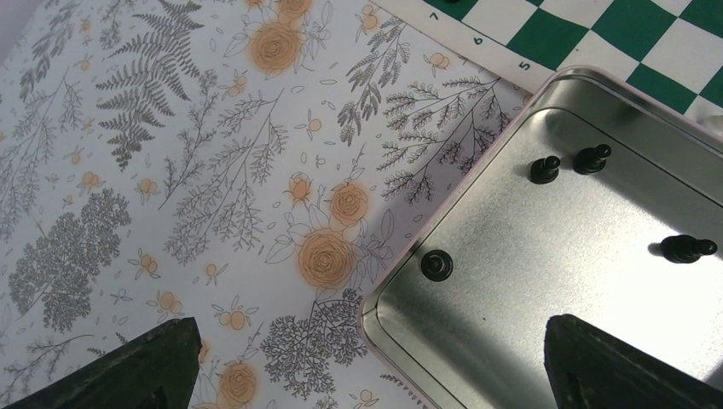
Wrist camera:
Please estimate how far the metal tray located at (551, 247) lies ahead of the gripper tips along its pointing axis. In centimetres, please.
Roughly 11.9 centimetres ahead of the tips.
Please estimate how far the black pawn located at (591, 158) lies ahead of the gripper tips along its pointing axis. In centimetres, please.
Roughly 13.3 centimetres ahead of the tips.
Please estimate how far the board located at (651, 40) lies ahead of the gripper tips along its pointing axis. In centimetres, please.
Roughly 18.2 centimetres ahead of the tips.
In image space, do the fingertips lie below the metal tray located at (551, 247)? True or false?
True.
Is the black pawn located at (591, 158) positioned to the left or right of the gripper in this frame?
I'd say right.
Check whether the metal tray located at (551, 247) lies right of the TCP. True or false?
true
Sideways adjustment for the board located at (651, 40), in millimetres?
Approximately 177 millimetres to the right.
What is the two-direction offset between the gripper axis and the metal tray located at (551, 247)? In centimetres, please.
Go 11.0 centimetres to the right and 4.6 centimetres down.
